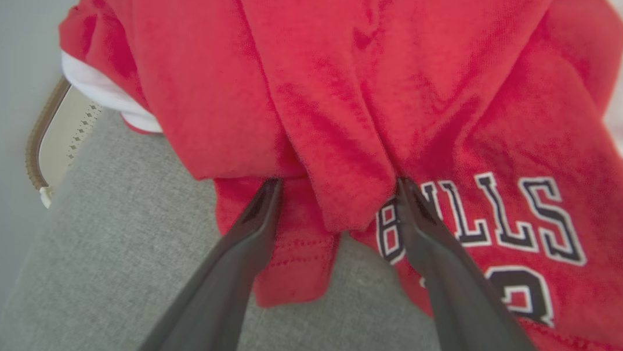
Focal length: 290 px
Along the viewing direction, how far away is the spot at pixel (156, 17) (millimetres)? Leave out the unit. 92
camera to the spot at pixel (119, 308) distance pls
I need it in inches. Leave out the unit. 4.2
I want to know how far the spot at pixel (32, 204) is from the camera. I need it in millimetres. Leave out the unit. 406
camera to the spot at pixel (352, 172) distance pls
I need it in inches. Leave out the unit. 3.4
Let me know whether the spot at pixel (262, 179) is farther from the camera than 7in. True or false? false
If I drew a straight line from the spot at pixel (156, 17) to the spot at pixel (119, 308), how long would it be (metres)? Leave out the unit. 0.104
